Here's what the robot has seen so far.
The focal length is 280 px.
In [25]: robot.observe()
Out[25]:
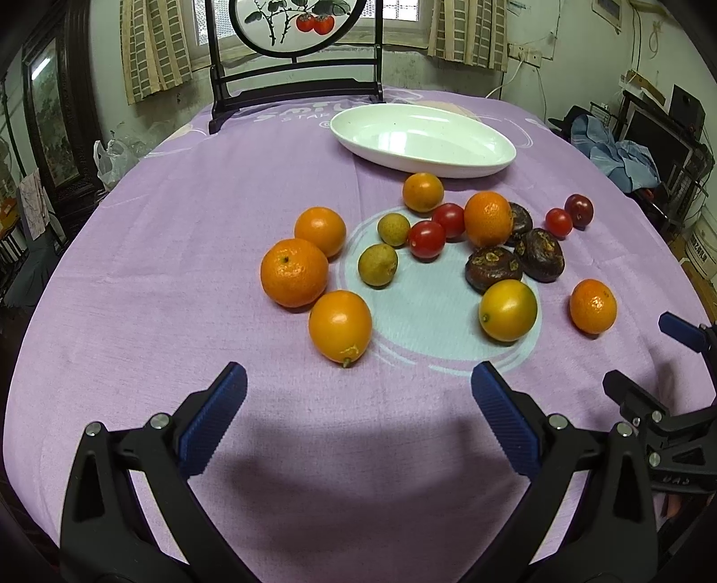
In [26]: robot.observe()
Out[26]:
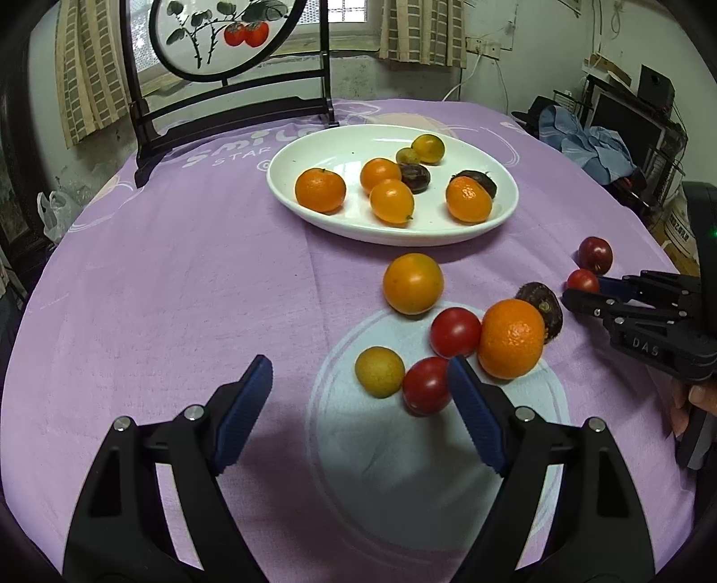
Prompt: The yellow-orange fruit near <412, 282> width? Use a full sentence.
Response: A grasp on the yellow-orange fruit near <412, 282> requires a jaw opening of about 3.9cm.

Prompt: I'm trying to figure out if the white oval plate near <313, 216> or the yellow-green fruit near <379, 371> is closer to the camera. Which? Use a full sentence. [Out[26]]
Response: Weighing the white oval plate near <313, 216> against the yellow-green fruit near <379, 371> for camera distance, the nearer is the yellow-green fruit.

